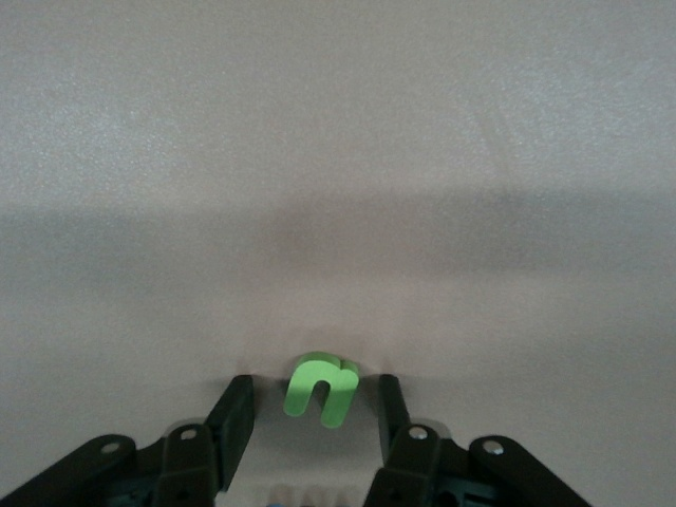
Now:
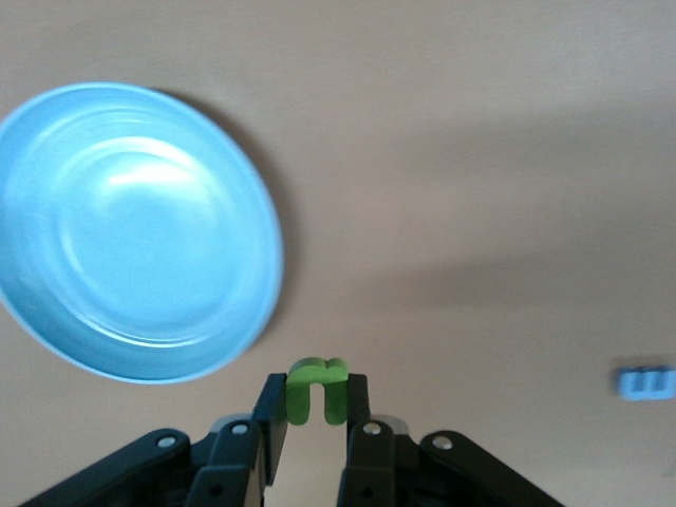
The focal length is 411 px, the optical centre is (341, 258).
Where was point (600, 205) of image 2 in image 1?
[188, 198]
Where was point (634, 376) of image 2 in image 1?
out of view
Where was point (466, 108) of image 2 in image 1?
out of view
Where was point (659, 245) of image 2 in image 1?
[306, 287]
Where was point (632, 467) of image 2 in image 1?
out of view
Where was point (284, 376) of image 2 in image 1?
on the gripper
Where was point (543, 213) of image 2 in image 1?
[83, 204]
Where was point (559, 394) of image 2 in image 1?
out of view
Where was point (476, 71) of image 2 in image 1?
out of view
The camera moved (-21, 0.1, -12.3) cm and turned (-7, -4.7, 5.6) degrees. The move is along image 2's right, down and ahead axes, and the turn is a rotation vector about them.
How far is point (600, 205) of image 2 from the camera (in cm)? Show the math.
Match in image 1: (188, 198)
Lens distortion: small
With the camera's turn undone = (188, 198) rotated by (7, 4.7, -5.6) degrees = (215, 162)
Shift in x = 215 - 600 = -385 px
Pixels from centre = 215 - 341 = -126 px
Depth = (focal length × move right - pixels from centre × move ahead) / shift = (411 × (-21) - (-126) × (-12.3)) / (-385) = (-8631 - 1549.8) / (-385) = -10180.8 / (-385) = 26.4 cm
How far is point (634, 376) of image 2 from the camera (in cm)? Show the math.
Match in image 1: out of view, so can't triangulate
Depth ≈ 29.2 cm
